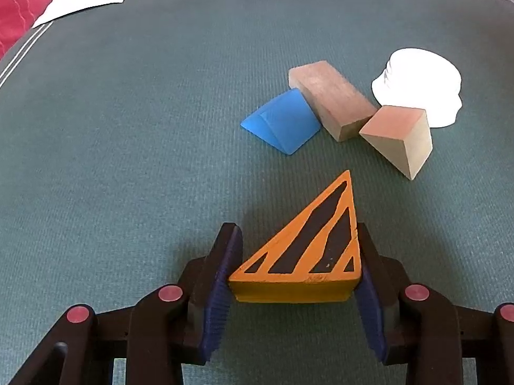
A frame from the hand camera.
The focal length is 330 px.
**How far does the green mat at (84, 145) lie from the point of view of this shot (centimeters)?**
17.5 cm

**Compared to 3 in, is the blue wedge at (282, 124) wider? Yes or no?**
no

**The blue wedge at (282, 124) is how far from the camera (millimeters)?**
172 mm

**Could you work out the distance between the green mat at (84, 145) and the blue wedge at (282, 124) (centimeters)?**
12.7 cm

